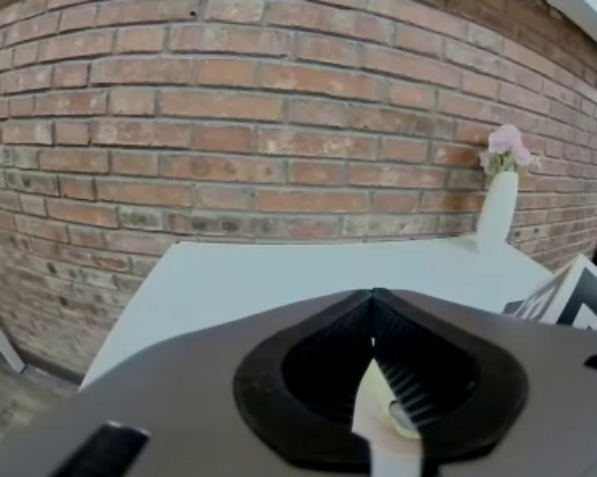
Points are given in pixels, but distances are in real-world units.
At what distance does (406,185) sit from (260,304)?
0.369 meters

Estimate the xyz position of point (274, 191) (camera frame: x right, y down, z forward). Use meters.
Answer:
(-0.048, -0.090, 0.476)

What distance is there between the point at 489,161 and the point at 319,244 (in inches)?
16.73

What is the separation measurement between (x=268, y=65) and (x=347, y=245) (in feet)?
1.291

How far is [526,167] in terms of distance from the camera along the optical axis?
0.341 metres

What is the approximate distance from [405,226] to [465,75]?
381 millimetres

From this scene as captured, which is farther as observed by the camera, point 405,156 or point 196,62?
point 405,156

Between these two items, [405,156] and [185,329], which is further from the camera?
[405,156]

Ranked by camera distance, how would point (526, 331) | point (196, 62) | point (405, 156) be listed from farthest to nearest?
1. point (405, 156)
2. point (196, 62)
3. point (526, 331)

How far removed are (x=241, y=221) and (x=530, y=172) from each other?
2.558 feet

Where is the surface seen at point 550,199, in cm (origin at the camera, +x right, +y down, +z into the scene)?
(80.4, -8.2, 50.1)

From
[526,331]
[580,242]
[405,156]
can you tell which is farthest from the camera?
[580,242]

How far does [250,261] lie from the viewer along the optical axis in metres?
0.473

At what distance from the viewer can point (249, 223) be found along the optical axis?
0.507 meters

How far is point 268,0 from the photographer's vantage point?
30.6 cm

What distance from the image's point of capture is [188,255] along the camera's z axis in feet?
1.580

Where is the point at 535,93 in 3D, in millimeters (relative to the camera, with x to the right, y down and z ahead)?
(607, -363, 346)

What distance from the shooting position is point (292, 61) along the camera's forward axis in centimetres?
36.0

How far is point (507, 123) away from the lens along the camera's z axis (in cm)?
39.3

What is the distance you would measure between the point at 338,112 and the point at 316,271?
299mm

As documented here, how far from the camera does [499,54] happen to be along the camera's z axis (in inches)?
12.34

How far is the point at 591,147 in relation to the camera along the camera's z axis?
406mm
